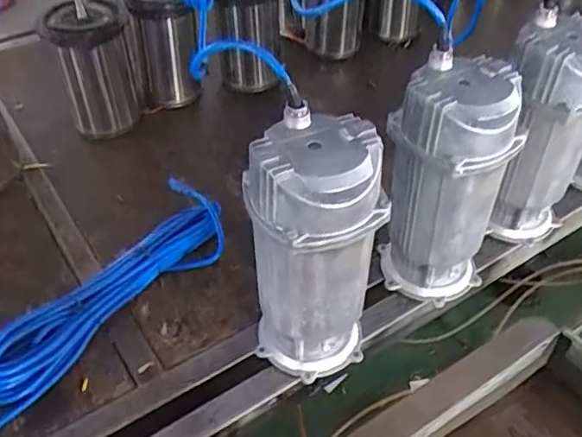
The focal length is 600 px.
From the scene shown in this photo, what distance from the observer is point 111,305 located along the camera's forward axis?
770 mm

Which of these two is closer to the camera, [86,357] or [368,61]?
[86,357]

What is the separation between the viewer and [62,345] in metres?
0.719

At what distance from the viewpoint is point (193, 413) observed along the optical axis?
0.692 meters

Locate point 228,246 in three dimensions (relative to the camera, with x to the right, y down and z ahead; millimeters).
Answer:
(-90, 40, 862)

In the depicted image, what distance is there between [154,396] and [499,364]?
0.421 metres

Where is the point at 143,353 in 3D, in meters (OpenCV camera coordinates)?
(-0.181, 0.166, 0.740)

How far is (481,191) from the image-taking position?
67.6cm

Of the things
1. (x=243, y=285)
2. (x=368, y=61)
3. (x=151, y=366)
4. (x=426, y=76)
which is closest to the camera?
(x=426, y=76)

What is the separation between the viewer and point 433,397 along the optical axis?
0.700 meters

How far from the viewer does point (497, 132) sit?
634mm

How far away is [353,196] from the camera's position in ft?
1.782

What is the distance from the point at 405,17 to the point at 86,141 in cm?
70.2

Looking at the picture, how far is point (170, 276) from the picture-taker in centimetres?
81.6

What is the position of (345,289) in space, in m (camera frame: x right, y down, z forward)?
(0.057, 0.074, 0.626)

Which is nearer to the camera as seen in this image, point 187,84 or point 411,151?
point 411,151

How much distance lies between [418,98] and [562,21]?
0.244 m

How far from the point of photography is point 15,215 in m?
0.911

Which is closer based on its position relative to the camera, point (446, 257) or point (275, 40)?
point (446, 257)

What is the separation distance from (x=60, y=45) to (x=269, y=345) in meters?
0.577

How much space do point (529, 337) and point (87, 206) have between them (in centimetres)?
65.8

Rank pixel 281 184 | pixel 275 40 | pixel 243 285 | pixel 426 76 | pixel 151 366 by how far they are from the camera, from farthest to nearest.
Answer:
pixel 275 40 > pixel 243 285 > pixel 151 366 > pixel 426 76 > pixel 281 184

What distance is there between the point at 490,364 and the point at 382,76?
778mm
